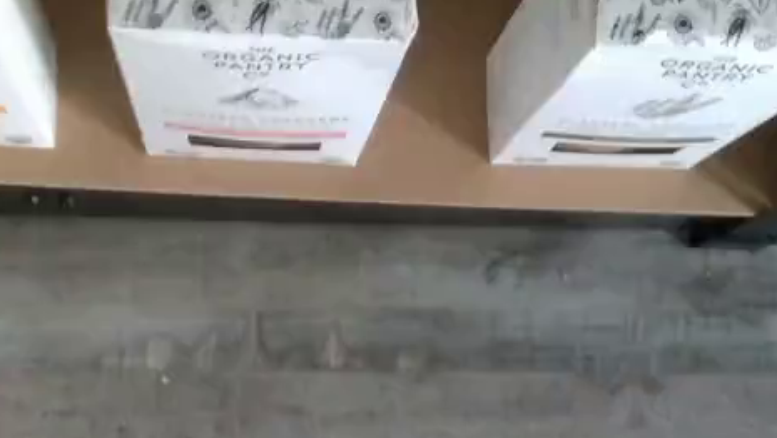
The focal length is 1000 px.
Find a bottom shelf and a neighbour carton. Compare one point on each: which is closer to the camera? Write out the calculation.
Bottom shelf: pixel (294, 179), depth ≈ 57.8 cm
Neighbour carton: pixel (263, 40), depth ≈ 40.1 cm
Comparison: 40.1 < 57.8
Answer: neighbour carton
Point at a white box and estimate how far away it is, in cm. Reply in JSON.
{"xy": [670, 47], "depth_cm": 41.5}
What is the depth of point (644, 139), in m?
0.54
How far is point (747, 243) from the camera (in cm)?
66.7
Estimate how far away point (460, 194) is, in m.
0.59
